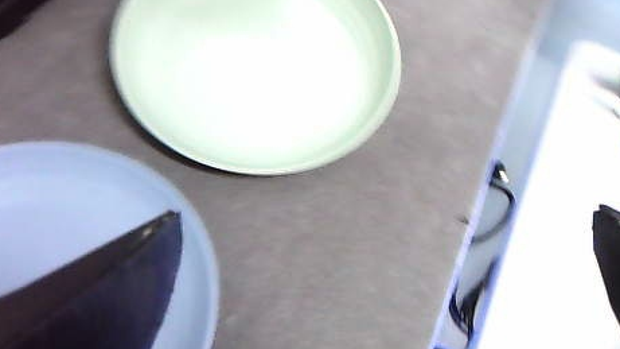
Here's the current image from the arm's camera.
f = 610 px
[INFO] the blue plate seen at x=42, y=240 lateral side: left
[INFO] depth reading for the blue plate seen at x=42, y=240: 35.2 cm
